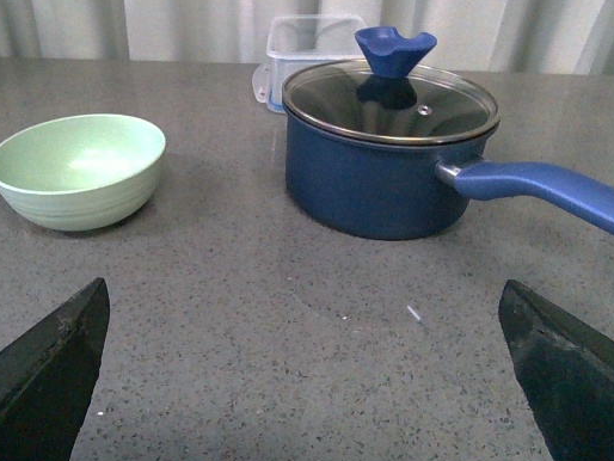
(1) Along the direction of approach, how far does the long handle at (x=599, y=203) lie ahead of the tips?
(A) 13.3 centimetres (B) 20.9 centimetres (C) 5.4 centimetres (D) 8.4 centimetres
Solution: (A) 13.3 centimetres
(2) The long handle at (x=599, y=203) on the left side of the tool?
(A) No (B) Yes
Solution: (A) No
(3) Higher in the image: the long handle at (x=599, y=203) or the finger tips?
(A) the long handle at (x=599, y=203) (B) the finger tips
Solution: (A) the long handle at (x=599, y=203)
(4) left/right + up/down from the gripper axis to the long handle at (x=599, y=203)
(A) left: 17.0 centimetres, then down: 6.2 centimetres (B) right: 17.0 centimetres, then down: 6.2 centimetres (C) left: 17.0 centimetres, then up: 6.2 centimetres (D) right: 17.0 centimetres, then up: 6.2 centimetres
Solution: (B) right: 17.0 centimetres, then down: 6.2 centimetres
